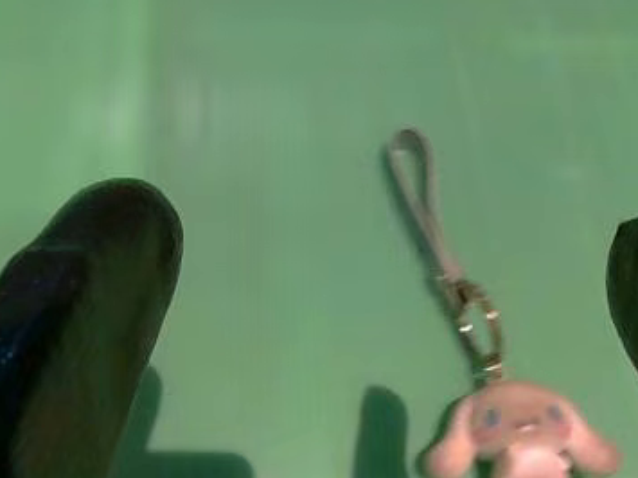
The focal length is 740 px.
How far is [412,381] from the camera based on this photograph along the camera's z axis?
236 millimetres

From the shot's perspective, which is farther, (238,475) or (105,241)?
(238,475)

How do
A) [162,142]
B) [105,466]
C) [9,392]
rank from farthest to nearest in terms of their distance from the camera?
[162,142], [105,466], [9,392]

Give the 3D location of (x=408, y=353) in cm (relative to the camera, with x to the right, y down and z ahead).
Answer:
(2.9, 3.6, 24.0)

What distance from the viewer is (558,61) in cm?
30.5

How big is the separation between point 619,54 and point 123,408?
0.944ft

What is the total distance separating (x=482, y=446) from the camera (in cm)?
22.1

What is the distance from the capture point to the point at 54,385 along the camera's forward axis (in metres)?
0.07

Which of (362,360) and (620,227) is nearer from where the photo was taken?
(620,227)

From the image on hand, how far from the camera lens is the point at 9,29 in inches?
11.33

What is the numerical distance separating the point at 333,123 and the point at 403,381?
0.10 m

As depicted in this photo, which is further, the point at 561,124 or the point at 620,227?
the point at 561,124

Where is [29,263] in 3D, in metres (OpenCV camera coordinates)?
(-0.030, 0.002, 0.076)

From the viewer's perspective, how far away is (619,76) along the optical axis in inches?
11.94

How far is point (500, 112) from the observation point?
28.9 cm

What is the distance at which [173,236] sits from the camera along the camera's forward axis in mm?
104

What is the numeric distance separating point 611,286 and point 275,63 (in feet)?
0.69

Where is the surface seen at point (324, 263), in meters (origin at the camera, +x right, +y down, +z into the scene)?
(0.002, 0.008, 0.251)

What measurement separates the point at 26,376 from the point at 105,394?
0.02 meters

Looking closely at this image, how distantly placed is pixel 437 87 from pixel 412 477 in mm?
150

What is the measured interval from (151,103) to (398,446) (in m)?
0.15

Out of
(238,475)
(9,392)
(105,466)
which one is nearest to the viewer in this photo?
(9,392)

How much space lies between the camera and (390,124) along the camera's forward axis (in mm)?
281
